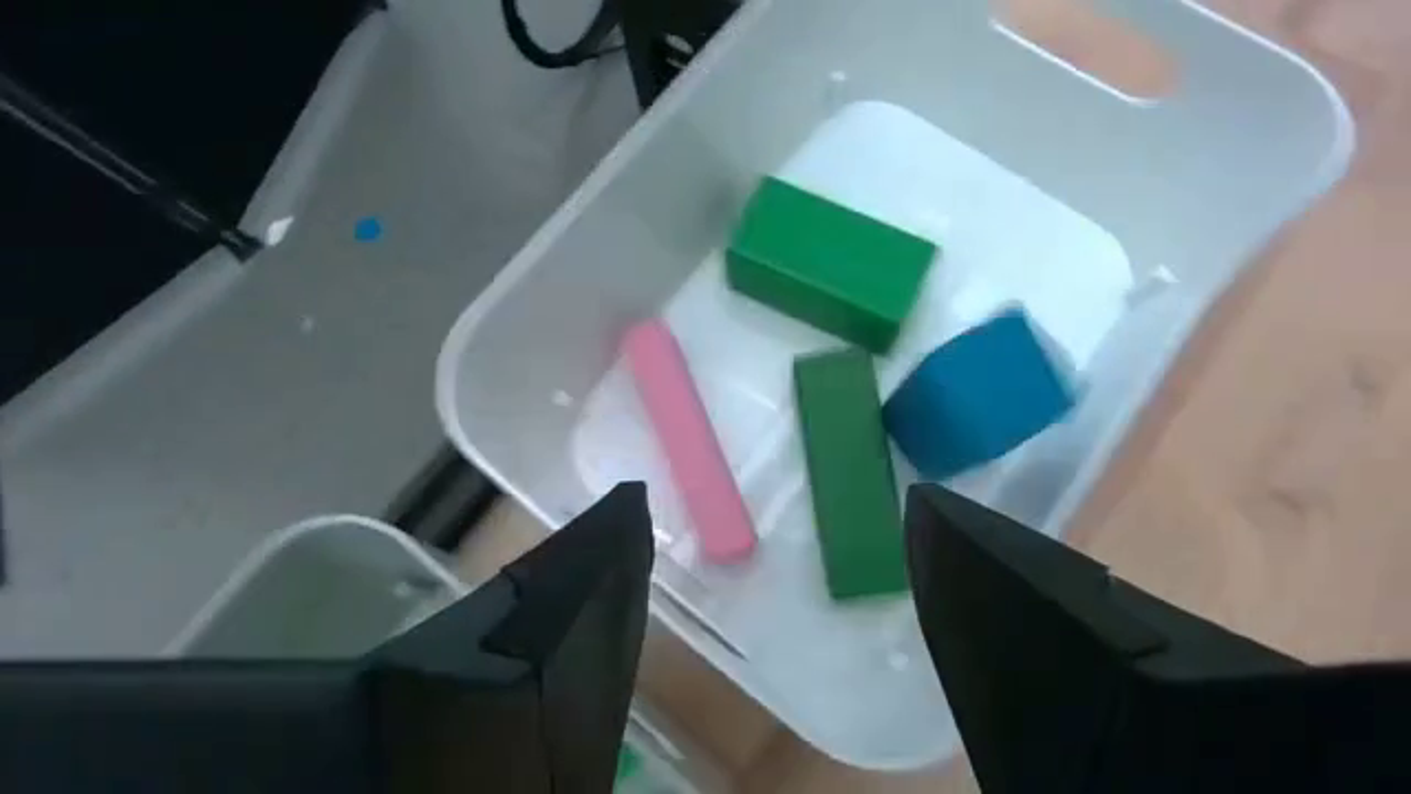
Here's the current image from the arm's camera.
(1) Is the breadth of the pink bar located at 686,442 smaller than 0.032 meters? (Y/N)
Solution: Y
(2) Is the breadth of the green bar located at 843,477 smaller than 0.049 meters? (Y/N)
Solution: Y
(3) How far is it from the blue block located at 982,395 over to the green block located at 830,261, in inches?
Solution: Around 2.5 inches, point to point.
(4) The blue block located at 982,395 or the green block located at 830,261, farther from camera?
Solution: My answer is the green block.
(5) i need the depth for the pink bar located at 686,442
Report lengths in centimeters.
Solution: I'd estimate 21.2 centimeters.
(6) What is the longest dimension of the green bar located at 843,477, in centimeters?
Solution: It measures roughly 7.3 centimeters.
